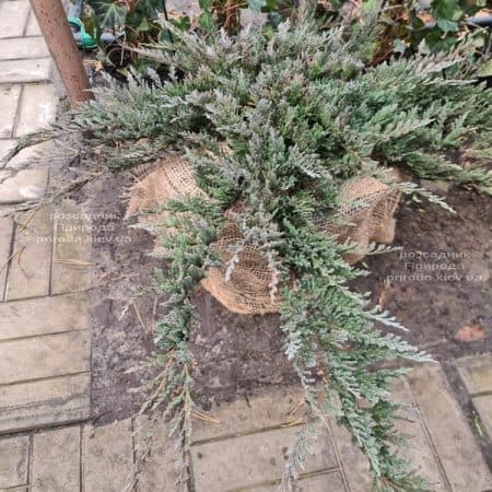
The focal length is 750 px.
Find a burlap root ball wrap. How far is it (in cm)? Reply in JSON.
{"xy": [253, 264], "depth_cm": 131.2}
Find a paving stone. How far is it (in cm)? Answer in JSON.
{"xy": [250, 414], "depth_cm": 135.5}
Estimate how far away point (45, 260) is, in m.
1.55
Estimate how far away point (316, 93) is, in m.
1.23
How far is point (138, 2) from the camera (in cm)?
152.3
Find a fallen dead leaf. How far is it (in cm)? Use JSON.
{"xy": [470, 334], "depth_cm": 144.3}
